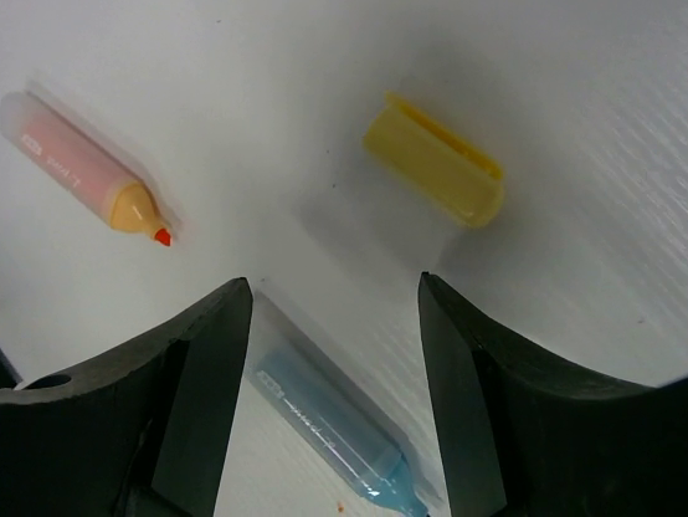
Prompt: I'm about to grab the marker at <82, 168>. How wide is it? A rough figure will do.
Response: 22 mm

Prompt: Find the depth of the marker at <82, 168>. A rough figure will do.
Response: 199 mm

